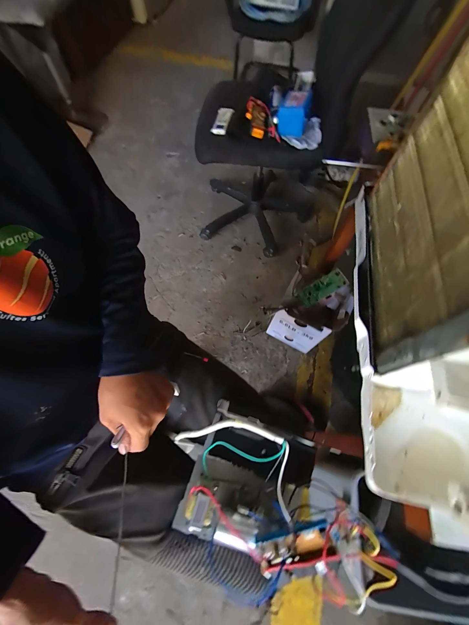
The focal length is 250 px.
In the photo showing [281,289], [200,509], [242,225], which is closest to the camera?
[200,509]

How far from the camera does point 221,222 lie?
1.309m

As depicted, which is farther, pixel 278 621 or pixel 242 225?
pixel 242 225

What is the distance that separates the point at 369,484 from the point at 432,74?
102.3 centimetres

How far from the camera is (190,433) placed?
392mm

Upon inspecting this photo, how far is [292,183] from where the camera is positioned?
1.509 meters

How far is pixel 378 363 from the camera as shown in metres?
0.279

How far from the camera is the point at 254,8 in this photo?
5.093 ft

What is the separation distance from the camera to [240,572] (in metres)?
0.376

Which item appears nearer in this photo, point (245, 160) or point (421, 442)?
point (421, 442)

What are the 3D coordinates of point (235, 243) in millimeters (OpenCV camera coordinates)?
(4, -376, 1344)

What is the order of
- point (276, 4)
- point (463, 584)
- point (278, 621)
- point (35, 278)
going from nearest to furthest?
point (35, 278), point (463, 584), point (278, 621), point (276, 4)

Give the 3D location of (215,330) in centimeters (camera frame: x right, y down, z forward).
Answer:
(-8.7, 8.1, 113.5)

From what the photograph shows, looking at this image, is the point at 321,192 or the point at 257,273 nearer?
the point at 257,273

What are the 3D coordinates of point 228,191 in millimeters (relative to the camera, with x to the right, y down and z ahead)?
(-35, -674, 1374)

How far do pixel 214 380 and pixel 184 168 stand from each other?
5.045 feet

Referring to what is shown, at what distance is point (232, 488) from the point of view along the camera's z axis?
414mm

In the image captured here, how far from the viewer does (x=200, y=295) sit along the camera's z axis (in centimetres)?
118.9

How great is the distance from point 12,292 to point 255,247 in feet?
4.013

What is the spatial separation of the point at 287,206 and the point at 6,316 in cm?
136.8

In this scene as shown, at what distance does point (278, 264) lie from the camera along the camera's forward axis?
129.3 cm

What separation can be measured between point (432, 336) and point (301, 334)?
0.740 metres

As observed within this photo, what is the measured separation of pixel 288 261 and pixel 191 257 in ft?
1.691
